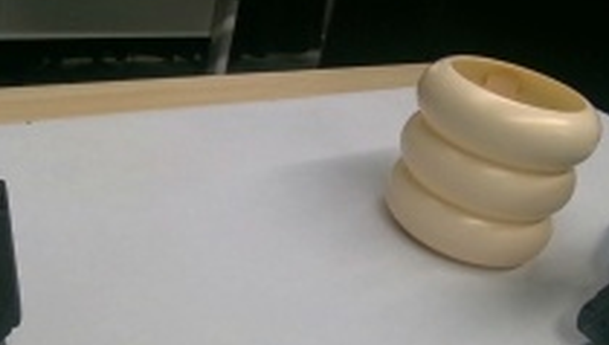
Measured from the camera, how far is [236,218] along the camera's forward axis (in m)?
0.356

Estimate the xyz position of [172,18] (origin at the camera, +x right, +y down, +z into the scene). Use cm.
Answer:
(-40.2, -46.7, 188.5)

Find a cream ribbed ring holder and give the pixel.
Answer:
[491,163]

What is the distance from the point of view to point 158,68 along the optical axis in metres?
2.193

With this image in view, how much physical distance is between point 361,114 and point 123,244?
27.6cm

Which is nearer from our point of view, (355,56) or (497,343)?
(497,343)

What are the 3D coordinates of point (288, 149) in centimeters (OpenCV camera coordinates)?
(-1.2, -1.6, 44.6)

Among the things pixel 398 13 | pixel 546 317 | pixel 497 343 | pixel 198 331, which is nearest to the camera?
pixel 198 331

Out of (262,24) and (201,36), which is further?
(262,24)

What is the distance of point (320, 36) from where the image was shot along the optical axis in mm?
2735

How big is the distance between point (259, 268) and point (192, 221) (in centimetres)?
4.9

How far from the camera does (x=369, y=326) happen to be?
1.001 feet

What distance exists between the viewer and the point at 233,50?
2.471 meters

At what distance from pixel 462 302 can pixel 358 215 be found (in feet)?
0.273

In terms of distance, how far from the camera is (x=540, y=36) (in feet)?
5.085

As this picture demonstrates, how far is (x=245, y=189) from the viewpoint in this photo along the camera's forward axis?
386mm

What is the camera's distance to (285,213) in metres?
0.375

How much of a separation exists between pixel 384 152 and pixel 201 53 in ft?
6.244
